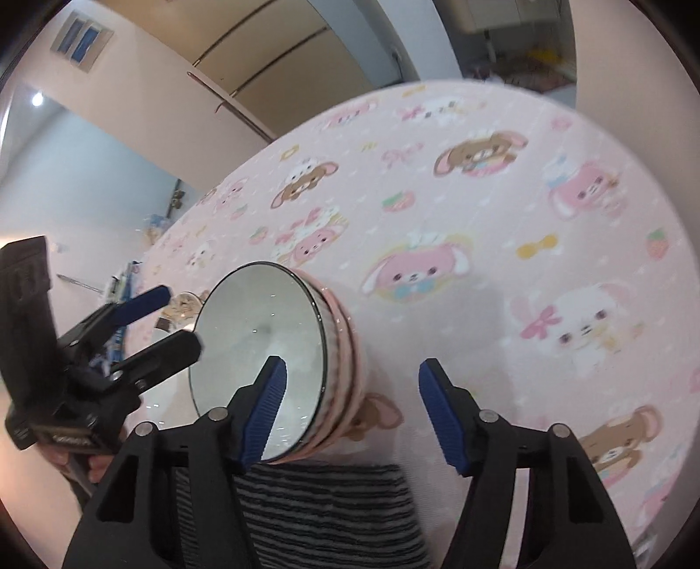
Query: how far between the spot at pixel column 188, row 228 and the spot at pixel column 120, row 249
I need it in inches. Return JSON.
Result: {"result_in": 101.4}
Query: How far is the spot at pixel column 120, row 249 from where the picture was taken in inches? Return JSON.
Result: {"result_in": 78.9}
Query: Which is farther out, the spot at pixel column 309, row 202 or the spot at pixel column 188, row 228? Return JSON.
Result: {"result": "spot at pixel column 188, row 228"}
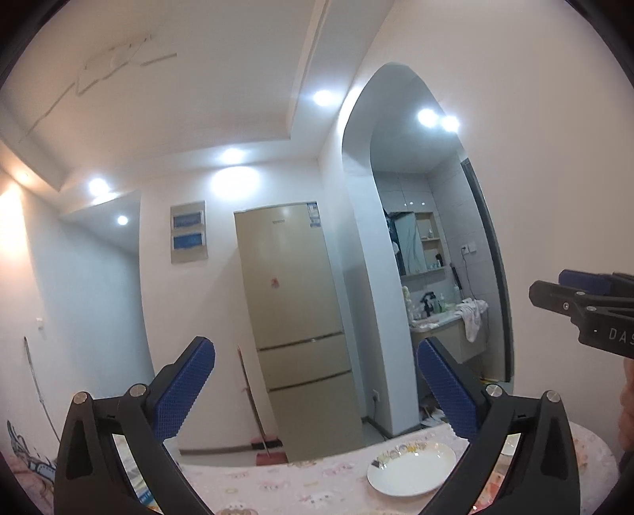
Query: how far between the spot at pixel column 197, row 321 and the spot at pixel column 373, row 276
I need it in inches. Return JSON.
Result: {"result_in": 52.2}
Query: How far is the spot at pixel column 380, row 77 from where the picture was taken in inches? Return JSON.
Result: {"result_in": 40.1}
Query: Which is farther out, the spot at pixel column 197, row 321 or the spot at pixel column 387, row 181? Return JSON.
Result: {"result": "spot at pixel column 387, row 181"}
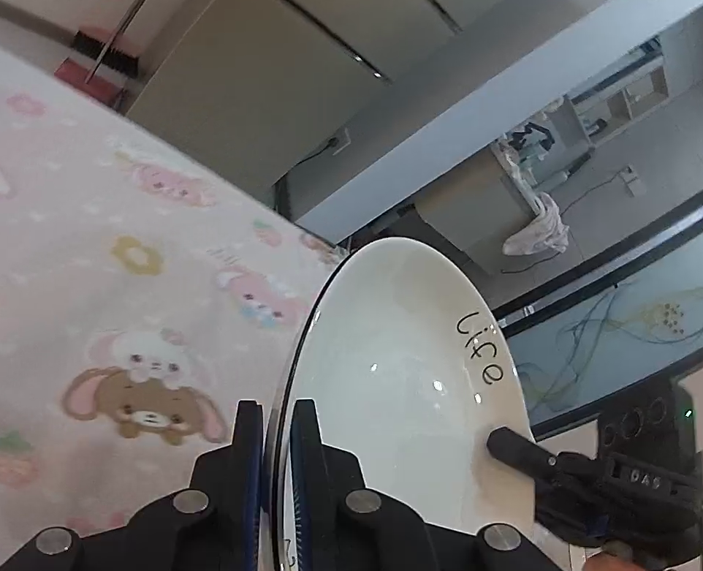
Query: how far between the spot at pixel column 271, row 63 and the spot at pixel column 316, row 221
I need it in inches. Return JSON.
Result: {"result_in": 29.6}
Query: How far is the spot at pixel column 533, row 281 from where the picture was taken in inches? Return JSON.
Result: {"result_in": 88.0}
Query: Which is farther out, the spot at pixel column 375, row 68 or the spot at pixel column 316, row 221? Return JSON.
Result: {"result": "spot at pixel column 316, row 221"}
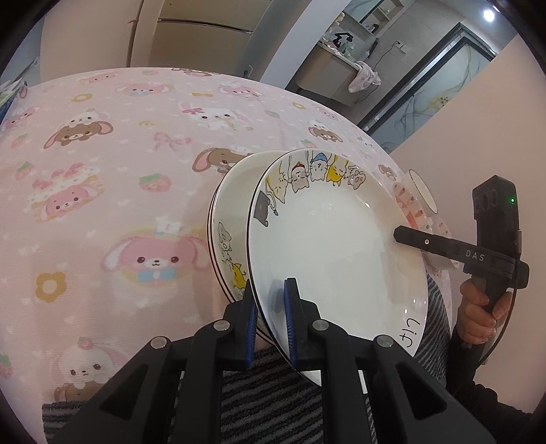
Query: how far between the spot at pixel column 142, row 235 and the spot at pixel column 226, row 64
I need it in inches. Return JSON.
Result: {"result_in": 47.9}
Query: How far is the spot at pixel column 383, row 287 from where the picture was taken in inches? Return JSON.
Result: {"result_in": 7.4}
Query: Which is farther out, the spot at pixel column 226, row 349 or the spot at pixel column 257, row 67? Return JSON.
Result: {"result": "spot at pixel column 257, row 67"}
